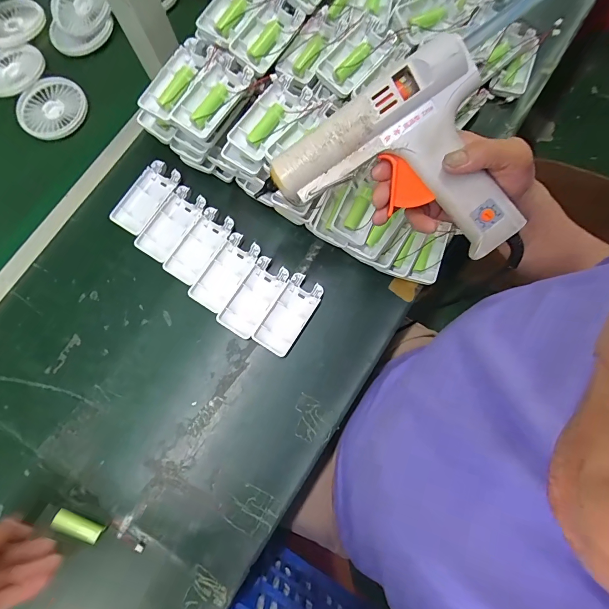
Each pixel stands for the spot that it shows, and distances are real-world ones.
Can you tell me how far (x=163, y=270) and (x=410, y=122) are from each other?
0.30 meters

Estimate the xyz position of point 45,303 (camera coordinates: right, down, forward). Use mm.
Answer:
(-306, -1, 426)

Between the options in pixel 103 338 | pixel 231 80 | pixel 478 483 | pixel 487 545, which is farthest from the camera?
pixel 103 338

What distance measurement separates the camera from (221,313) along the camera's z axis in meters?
0.41

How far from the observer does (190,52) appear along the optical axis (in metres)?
0.38

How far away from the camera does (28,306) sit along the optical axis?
1.397ft

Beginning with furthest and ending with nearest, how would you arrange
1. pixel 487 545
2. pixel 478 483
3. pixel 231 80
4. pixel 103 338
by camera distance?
pixel 103 338, pixel 231 80, pixel 478 483, pixel 487 545

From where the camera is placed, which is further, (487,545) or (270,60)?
(270,60)

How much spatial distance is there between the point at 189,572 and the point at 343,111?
46.7 cm

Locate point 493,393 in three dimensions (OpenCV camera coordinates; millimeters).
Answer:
(127, 60, 243)

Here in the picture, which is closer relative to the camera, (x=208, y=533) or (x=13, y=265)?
(x=208, y=533)

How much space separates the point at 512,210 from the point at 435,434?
18.4 centimetres

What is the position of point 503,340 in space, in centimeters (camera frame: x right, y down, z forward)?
(15.1, 2.8, 27.3)

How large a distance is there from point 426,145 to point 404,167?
2.4 cm

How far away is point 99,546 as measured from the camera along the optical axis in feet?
1.24

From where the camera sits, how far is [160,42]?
1.336ft

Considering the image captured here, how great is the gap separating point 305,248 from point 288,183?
0.15 m

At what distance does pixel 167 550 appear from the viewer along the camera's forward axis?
1.255 feet

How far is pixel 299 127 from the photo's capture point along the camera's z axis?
14.41 inches

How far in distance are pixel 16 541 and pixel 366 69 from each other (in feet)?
2.01

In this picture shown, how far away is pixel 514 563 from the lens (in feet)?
0.51

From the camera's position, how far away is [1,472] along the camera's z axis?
39.7cm

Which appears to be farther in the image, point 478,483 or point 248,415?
point 248,415
